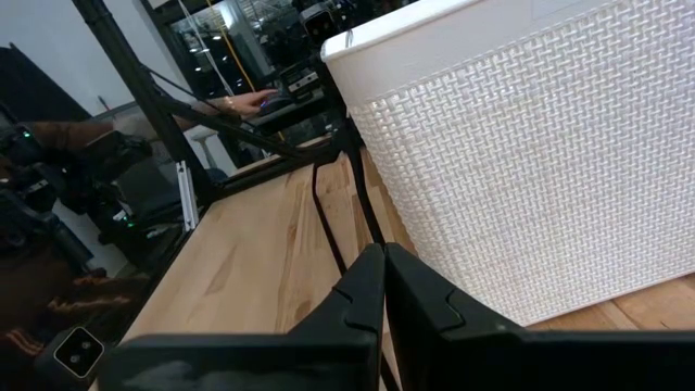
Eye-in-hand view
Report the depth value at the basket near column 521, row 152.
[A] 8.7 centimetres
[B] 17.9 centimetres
B

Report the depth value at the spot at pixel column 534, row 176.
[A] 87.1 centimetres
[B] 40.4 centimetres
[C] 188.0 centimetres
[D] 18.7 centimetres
D

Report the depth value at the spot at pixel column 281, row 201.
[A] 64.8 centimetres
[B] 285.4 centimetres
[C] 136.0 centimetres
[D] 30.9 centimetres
A

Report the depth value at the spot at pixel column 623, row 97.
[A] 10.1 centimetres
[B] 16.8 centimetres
B

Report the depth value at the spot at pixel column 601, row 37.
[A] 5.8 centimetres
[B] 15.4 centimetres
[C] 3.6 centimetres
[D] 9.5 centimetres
B

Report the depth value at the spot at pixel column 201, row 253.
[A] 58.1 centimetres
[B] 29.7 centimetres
A

